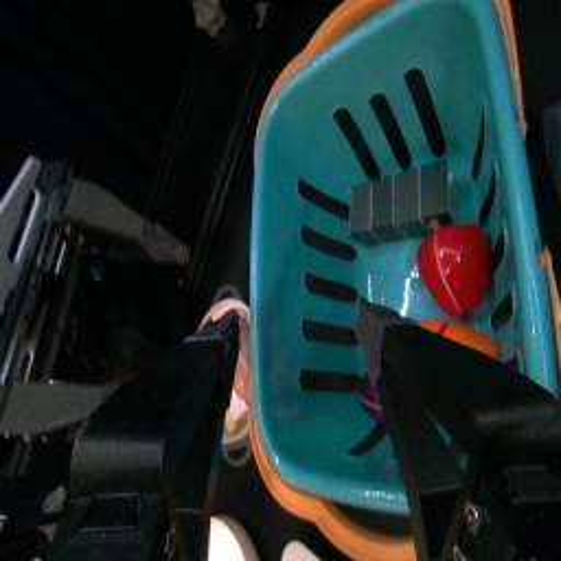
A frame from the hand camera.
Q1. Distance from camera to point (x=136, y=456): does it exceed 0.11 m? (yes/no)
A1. no

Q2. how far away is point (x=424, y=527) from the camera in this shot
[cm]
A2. 9.9 cm or so.

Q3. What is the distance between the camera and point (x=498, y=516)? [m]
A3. 0.066 m from the camera.

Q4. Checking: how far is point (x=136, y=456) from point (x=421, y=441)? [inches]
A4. Roughly 3.3 in in a straight line.

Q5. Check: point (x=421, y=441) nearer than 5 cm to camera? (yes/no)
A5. no

